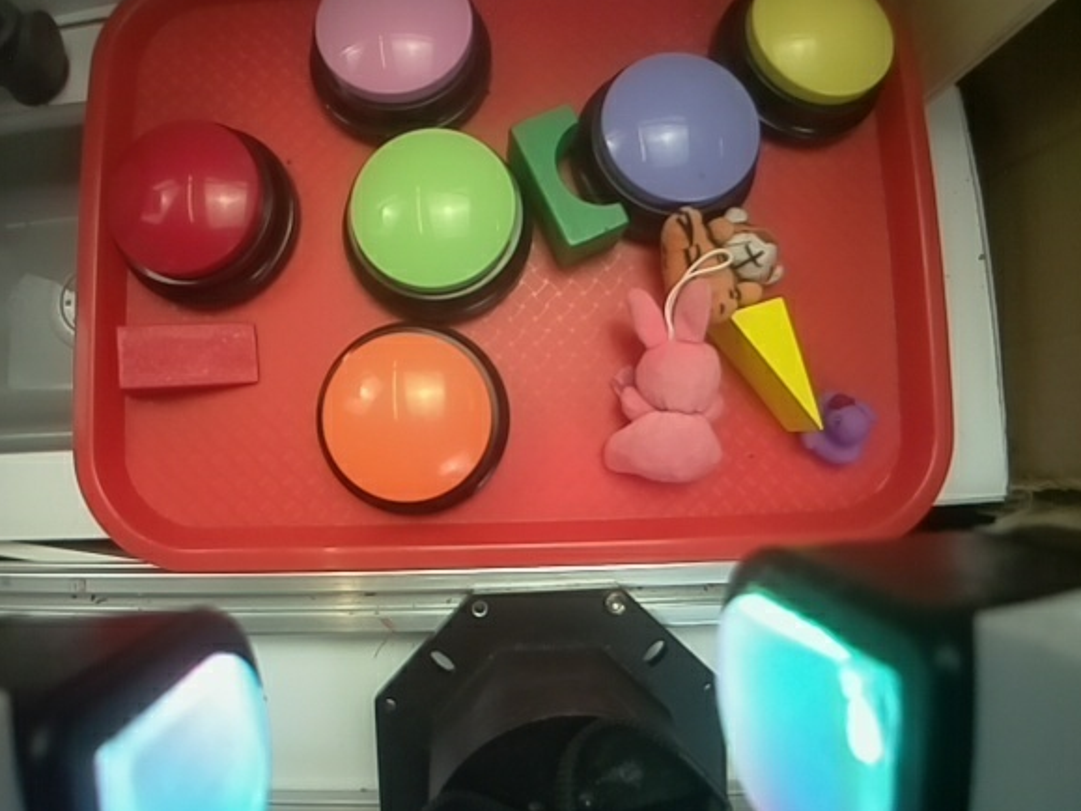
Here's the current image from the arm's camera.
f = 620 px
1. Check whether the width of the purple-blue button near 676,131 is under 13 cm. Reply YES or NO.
YES
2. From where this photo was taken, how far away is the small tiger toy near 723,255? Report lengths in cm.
26.3 cm
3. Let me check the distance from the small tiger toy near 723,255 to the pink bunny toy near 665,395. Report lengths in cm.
6.6 cm
